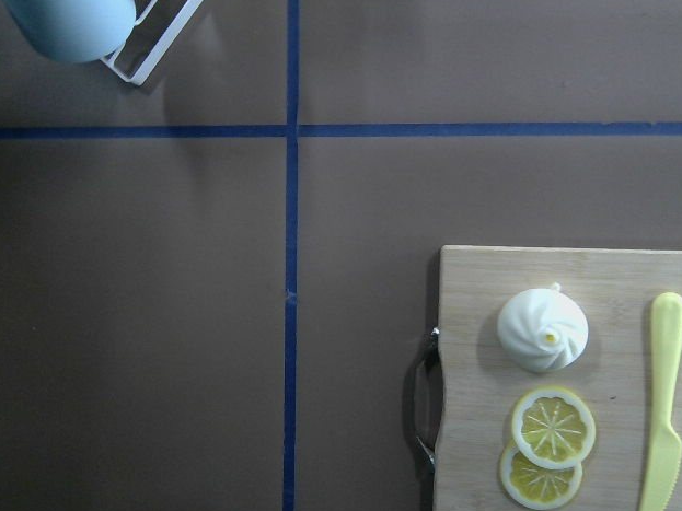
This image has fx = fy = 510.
Prompt: Find the depth of the spot at (x=286, y=246). (in inches) Just the number.
Response: 16.3

Prompt: Find the depth of the spot at (x=136, y=274). (in inches) Just the number.
Response: 17.2

Prompt: Find the depth of the spot at (x=449, y=60). (in inches) Just the number.
Response: 15.2

Prompt: Find the depth of the spot at (x=668, y=247). (in inches) Just the number.
Response: 14.5

Prompt: Find the depth of the spot at (x=585, y=118). (in inches) Just the number.
Response: 14.6

Prompt: Find the depth of the spot at (x=546, y=420). (in inches) Just the number.
Response: 14.5

Prompt: Find the distance between the spot at (x=449, y=60) and the spot at (x=136, y=274). (in inches) Just the number.
Response: 12.2

Prompt: Work out how far the spot at (x=66, y=341) is from the camera's viewpoint. (in inches) Just the number.
Response: 17.8

